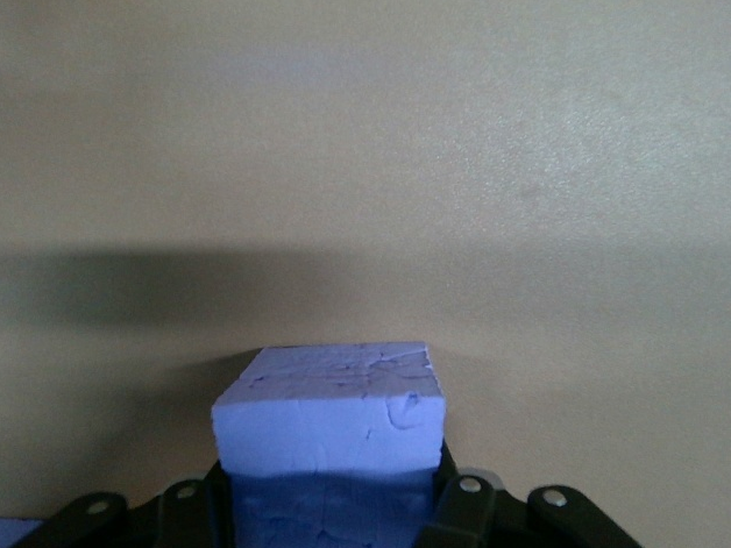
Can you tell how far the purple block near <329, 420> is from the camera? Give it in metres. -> 0.114
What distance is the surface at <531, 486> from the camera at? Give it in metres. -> 0.181
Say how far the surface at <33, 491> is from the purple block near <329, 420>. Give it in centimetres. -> 15.5
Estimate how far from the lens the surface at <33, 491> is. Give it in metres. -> 0.185
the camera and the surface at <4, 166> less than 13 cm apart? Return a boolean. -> false
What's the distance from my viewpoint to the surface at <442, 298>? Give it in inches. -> 6.7
